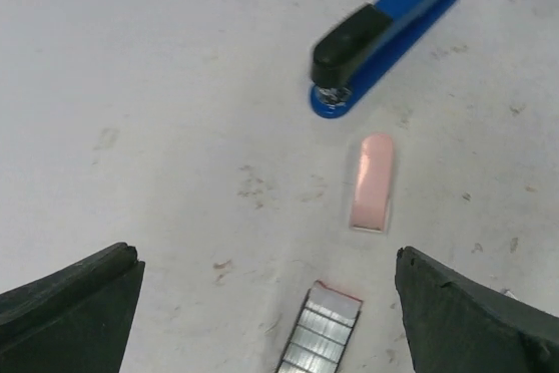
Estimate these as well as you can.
will need to grip the block at (371, 183), how wide is it
Answer in m.
It's about 0.027 m across.

Give me the range from the camera to the staples at (320, 343). Answer in m.
The depth is 0.297 m.

Depth reading at the stapler at (380, 33) in m?
Looks like 0.298 m.

What's the depth of the block at (371, 183) in this frame in m?
The camera is 0.321 m from the block at (371, 183).

